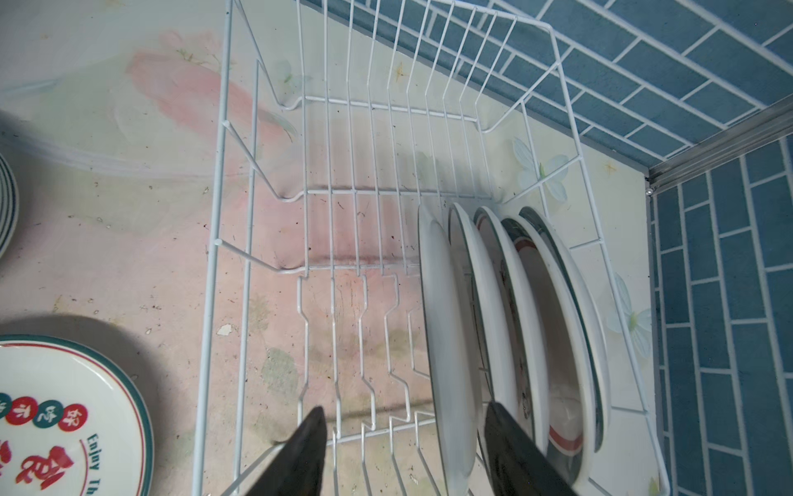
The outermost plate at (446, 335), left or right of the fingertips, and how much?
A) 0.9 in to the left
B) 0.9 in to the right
B
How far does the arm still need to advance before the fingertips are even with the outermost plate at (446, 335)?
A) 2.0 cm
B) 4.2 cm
B
